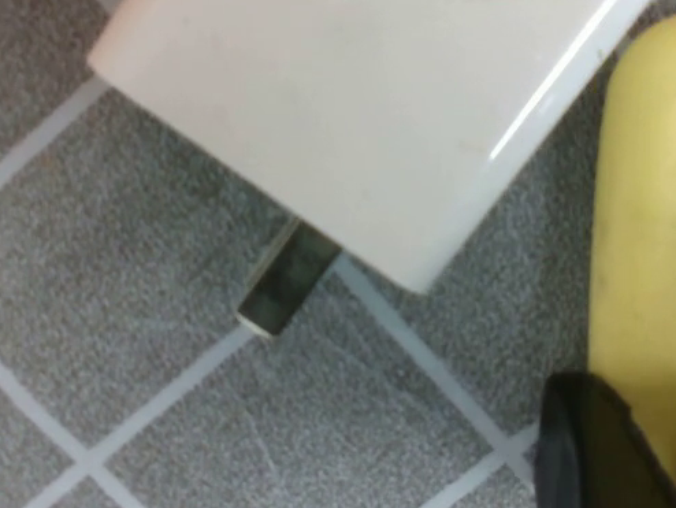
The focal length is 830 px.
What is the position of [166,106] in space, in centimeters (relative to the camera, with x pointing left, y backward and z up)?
(1.7, -8.3, 1.5)

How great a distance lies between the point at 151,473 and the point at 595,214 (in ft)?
0.239

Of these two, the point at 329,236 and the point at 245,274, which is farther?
the point at 245,274

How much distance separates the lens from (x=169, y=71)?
8.3 centimetres

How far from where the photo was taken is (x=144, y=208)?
0.374 ft

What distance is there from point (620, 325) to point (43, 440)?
0.082 metres

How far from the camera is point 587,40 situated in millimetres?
84

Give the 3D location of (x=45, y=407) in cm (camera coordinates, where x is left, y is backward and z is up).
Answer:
(4.2, -12.0, -2.2)

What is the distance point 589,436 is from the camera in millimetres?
95

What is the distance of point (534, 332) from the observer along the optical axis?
118mm

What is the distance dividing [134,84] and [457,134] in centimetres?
3.3

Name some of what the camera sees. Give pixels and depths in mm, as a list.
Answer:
- white charger block (403, 60): 83 mm

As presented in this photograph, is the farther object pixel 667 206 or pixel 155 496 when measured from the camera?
pixel 155 496

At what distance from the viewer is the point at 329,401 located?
0.394 feet

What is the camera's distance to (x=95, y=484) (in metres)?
0.122

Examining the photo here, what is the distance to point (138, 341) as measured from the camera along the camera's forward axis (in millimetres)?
118

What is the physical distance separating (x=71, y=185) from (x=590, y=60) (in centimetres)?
6.9

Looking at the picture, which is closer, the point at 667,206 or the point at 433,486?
the point at 667,206
